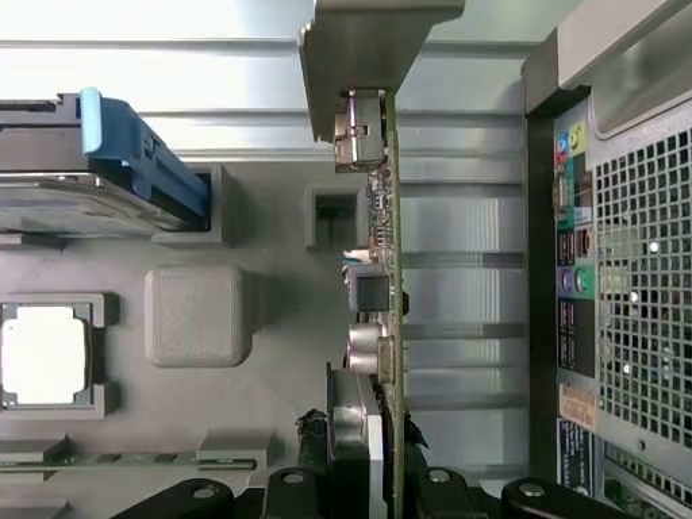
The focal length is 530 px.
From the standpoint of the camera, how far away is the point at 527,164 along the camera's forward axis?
0.288 meters

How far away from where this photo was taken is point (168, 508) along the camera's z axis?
0.303ft

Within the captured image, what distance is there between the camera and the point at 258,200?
0.289 metres

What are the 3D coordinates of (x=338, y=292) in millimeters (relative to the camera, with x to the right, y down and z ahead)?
(-4, 18, 290)

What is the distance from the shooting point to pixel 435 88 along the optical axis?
0.304m

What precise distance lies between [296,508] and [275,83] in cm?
25.3

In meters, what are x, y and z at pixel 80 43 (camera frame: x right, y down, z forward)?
(-0.149, -0.121, 0.296)

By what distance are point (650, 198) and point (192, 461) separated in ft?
0.783

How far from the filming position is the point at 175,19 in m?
0.299

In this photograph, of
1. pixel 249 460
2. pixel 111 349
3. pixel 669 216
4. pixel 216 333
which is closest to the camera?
pixel 216 333

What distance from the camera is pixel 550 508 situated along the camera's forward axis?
0.096m

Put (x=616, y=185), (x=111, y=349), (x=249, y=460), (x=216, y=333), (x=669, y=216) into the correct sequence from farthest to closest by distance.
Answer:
(x=111, y=349)
(x=249, y=460)
(x=616, y=185)
(x=669, y=216)
(x=216, y=333)

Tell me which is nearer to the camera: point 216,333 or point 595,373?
point 216,333

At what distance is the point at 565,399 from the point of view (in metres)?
0.273

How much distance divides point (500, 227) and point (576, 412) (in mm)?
106

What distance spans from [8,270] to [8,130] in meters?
0.173

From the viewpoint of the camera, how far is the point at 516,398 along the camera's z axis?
29.9 centimetres

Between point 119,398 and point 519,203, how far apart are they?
24.5 centimetres

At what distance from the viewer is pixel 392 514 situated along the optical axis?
114 mm

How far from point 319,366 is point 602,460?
0.511 feet

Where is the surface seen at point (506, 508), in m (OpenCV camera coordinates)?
(0.031, 0.048, 0.101)

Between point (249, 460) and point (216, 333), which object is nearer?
point (216, 333)

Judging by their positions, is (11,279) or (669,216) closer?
(669,216)
